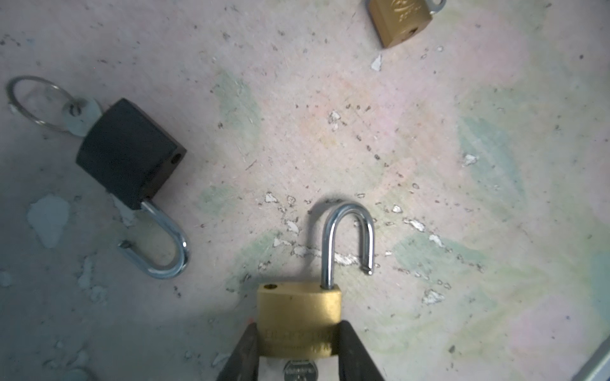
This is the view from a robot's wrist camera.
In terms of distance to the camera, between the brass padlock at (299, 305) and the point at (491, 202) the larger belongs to the point at (491, 202).
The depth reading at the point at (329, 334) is 87 mm.
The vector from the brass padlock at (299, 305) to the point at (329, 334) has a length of 17 mm.
